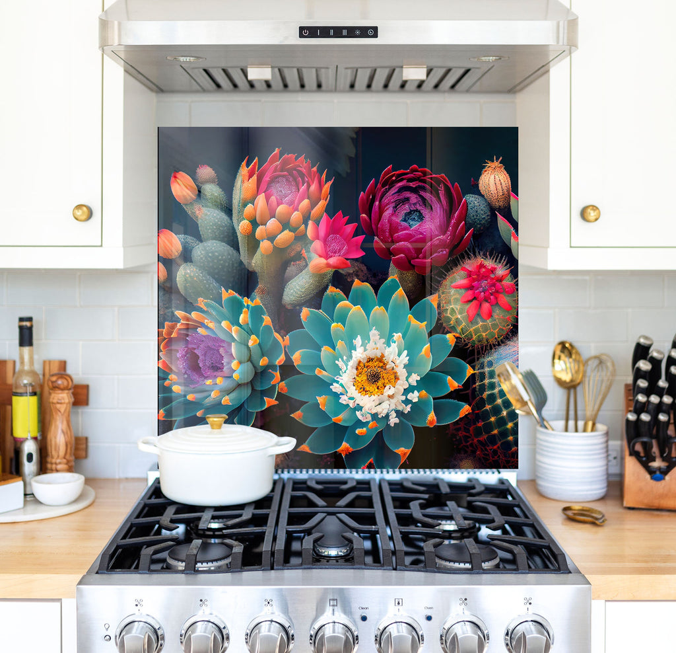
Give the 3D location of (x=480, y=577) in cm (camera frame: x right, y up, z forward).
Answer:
(28, -49, 145)

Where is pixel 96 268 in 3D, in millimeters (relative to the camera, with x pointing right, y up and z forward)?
(-561, 134, 1721)

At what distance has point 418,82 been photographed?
1.90 meters

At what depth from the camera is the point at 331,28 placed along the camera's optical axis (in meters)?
1.47

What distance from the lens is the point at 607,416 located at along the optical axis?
6.92 feet

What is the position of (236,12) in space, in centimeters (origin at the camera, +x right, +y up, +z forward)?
(-21, 64, 152)

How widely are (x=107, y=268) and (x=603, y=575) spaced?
1.23 meters

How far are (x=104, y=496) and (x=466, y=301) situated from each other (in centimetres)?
111

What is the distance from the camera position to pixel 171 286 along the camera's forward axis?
2.08 m

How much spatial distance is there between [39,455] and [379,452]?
934 mm

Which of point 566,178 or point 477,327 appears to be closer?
point 566,178

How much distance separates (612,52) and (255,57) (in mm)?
785

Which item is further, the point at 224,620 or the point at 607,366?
the point at 607,366

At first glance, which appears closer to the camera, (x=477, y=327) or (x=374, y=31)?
(x=374, y=31)

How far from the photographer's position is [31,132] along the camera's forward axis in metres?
1.67

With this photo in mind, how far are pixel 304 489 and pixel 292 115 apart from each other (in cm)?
101

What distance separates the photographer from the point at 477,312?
208 centimetres

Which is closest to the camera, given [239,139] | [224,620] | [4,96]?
[224,620]

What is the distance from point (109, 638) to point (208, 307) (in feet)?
3.03

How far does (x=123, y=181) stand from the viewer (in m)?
1.69

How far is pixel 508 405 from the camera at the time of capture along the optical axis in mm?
2102

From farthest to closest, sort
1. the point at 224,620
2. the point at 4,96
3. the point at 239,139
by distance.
the point at 239,139 > the point at 4,96 > the point at 224,620

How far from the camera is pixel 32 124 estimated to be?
1.67 meters
